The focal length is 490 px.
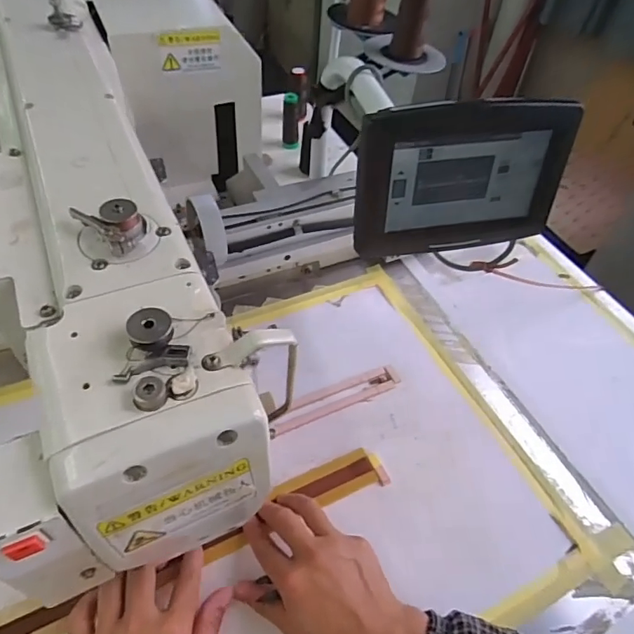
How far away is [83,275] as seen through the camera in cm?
31.6

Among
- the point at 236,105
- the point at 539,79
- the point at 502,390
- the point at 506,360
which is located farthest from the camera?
the point at 539,79

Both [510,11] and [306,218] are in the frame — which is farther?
[510,11]

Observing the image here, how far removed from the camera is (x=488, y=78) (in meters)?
1.870

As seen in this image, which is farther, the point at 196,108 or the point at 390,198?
the point at 196,108

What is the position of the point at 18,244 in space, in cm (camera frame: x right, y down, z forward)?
(-21.0, -5.1, 34.1)

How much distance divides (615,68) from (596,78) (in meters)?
0.075

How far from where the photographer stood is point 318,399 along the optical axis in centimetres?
56.1

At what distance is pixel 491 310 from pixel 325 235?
25.3 centimetres

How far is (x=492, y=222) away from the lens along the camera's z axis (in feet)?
1.621

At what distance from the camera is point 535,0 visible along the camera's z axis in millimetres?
1657

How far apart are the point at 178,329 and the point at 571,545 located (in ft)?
1.453

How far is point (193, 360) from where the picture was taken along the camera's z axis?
10.88 inches

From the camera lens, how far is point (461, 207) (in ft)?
1.550

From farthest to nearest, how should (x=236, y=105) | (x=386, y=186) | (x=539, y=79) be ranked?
(x=539, y=79), (x=236, y=105), (x=386, y=186)

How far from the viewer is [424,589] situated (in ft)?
1.417

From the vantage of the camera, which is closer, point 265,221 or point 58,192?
point 58,192

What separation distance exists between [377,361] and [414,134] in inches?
11.21

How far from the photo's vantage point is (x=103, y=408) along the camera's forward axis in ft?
0.836

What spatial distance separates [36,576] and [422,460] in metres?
0.369

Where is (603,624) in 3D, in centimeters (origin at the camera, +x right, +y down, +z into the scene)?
(26.4, 28.3, 44.6)

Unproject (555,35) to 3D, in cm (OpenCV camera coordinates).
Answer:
(80.6, -95.0, 163.7)

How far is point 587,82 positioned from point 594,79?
28 millimetres
